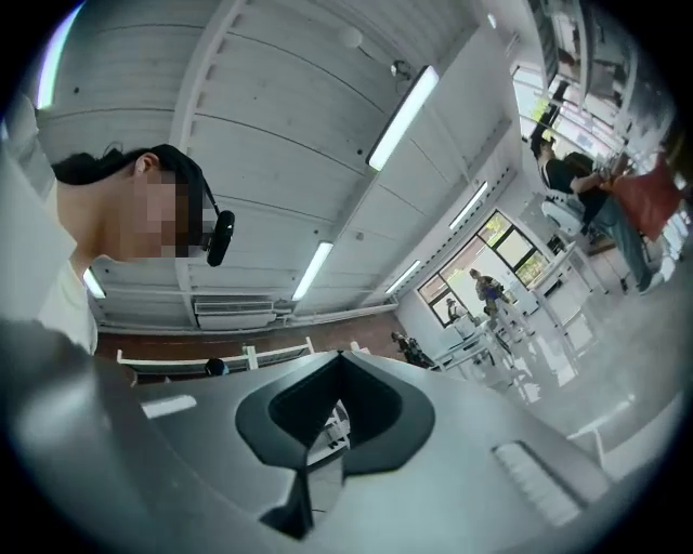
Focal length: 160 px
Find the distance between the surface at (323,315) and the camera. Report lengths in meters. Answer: 3.70
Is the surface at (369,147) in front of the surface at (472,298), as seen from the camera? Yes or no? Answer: yes
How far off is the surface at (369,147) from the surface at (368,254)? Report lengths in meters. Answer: 1.97
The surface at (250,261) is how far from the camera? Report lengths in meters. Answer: 2.13
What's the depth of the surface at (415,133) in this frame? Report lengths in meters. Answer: 1.60
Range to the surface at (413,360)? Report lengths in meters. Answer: 3.36
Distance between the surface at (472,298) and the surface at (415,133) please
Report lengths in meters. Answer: 4.36
